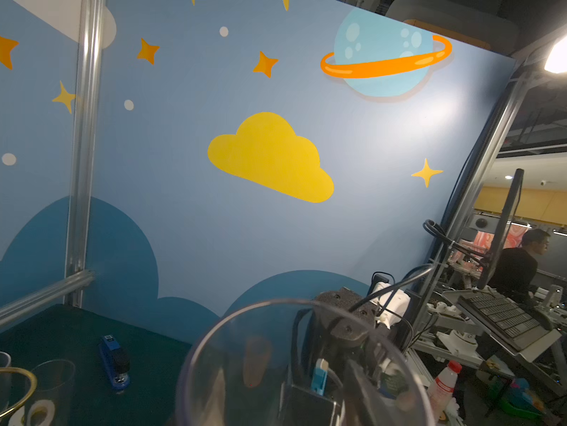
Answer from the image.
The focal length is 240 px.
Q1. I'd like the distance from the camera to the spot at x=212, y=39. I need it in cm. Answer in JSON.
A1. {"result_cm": 63.8}

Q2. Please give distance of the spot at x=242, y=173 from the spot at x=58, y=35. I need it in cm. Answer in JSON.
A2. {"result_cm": 48.6}

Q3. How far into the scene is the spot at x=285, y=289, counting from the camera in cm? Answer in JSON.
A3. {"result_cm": 71.7}

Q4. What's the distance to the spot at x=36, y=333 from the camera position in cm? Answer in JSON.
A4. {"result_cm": 57.2}

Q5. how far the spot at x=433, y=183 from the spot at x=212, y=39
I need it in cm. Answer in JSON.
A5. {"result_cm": 67.4}

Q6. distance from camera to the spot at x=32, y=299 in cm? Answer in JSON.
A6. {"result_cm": 57.9}

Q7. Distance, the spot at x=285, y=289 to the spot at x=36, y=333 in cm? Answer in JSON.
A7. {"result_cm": 65.6}

